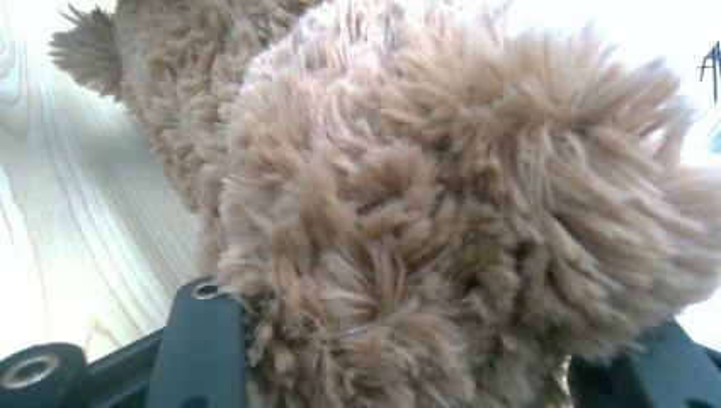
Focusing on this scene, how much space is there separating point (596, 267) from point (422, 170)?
0.034m

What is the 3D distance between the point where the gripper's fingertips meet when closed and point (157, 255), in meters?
0.110

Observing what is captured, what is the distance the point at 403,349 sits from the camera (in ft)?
0.207

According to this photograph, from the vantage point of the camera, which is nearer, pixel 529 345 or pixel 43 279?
pixel 529 345

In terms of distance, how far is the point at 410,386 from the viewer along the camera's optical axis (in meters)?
0.063

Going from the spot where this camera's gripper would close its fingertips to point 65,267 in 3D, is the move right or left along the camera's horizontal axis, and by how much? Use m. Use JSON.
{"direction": "left", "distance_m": 0.128}

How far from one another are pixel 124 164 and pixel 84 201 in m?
0.033

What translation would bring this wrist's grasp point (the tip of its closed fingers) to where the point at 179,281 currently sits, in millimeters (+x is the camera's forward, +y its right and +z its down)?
(40, -84, 26)

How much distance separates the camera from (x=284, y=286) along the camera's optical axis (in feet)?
0.231

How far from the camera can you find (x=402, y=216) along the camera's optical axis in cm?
6.9

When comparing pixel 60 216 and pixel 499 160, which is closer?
pixel 499 160

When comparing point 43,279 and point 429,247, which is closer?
point 429,247

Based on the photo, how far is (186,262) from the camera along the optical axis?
0.160m

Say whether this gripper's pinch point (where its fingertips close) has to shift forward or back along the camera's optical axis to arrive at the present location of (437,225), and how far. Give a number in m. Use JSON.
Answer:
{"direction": "back", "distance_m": 0.043}

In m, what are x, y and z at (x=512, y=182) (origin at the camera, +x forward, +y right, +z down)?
(0.067, 0.028, -0.004)

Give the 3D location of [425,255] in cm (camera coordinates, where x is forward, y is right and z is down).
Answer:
(6.8, 1.2, 1.0)

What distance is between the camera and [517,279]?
6.4 centimetres

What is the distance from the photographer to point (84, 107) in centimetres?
23.6

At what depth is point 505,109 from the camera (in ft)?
0.222

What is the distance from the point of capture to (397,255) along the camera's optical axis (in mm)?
69

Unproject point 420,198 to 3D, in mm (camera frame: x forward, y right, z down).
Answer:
(70, 11, -1)

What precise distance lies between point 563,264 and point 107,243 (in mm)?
175

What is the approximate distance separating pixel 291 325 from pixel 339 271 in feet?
0.043

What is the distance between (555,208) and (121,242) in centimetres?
17.1
